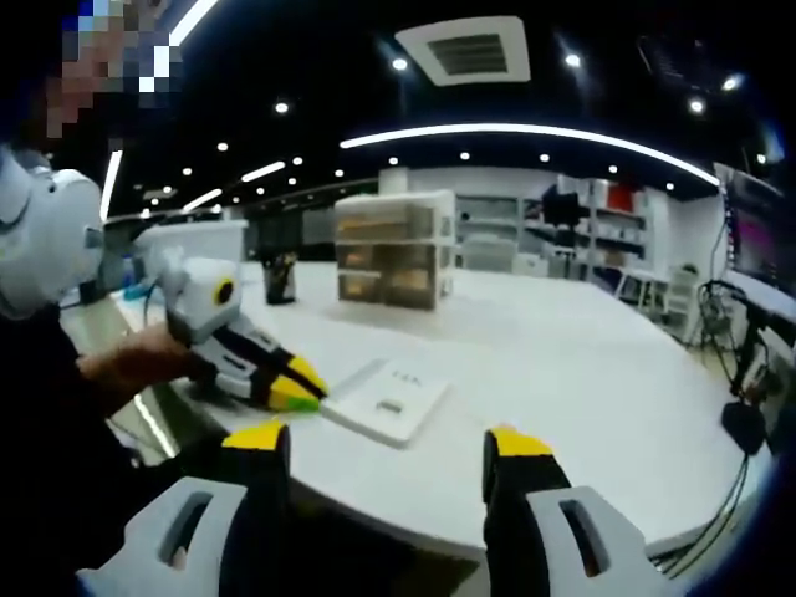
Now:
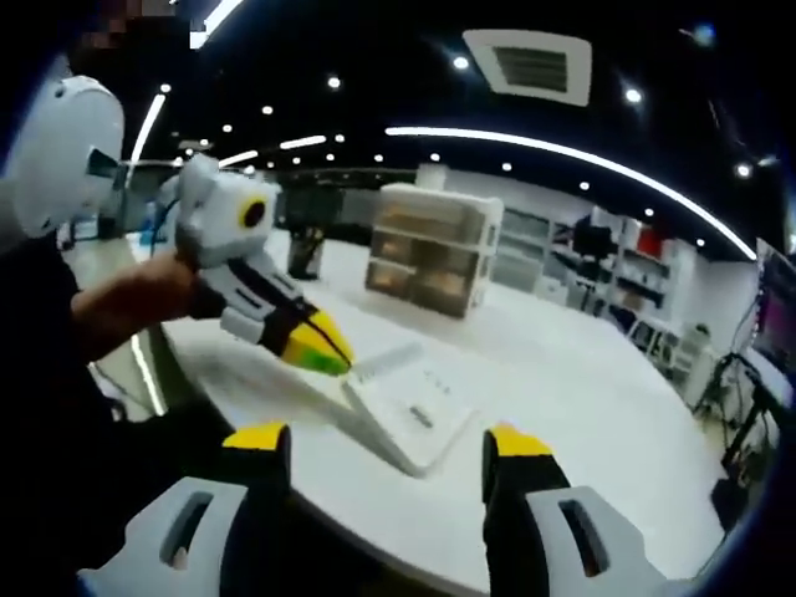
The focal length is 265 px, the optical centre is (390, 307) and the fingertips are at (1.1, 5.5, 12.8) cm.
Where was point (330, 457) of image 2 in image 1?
[327, 452]
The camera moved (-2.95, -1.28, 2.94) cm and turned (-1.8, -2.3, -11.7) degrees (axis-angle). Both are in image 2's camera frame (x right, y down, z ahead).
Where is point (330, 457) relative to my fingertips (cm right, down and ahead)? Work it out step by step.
In image 1: (327, 452)
Lens distortion: too large to triangulate
Depth by eye ≈ 15.7 cm
Right of the camera ≈ -4.1 cm
Down from the camera ≈ 10.2 cm
Offset = (right, down, depth) − fingertips = (-4.1, 10.2, 15.7) − (1.1, 5.5, 12.8) = (-5.2, 4.7, 2.9) cm
Between the fingers? no
